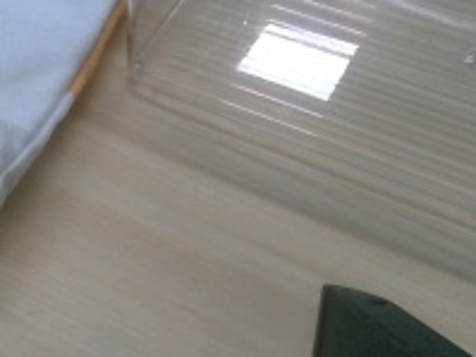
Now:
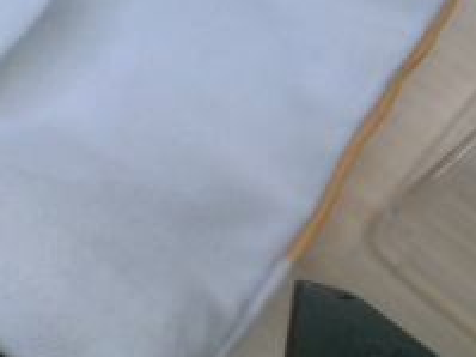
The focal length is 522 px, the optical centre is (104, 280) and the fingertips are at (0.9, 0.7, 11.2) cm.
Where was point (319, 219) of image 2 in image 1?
[92, 66]
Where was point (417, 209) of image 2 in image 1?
[155, 58]
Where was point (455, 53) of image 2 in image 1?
out of view
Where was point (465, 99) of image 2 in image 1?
out of view
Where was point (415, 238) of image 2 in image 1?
[158, 75]
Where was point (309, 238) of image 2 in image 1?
[86, 79]
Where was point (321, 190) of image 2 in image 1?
[91, 41]
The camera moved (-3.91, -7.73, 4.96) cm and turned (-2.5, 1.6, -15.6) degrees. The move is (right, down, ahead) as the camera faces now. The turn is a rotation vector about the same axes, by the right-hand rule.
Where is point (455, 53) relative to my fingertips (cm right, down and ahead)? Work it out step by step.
Same point in image 1: out of view, so can't triangulate
Depth by eye ≈ 19.2 cm
Right of the camera ≈ 13.1 cm
Down from the camera ≈ -8.4 cm
From the fingertips = (right, down, depth) - fingertips = (13.1, -8.4, 19.2) - (0.9, 0.7, 11.2) = (12.2, -9.1, 8.0) cm
Between the fingers? no
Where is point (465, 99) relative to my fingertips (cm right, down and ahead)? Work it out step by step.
Same point in image 1: out of view, so can't triangulate
Depth by eye ≈ 18.4 cm
Right of the camera ≈ 12.9 cm
Down from the camera ≈ -6.4 cm
From the fingertips = (right, down, depth) - fingertips = (12.9, -6.4, 18.4) - (0.9, 0.7, 11.2) = (12.0, -7.1, 7.2) cm
Between the fingers? no
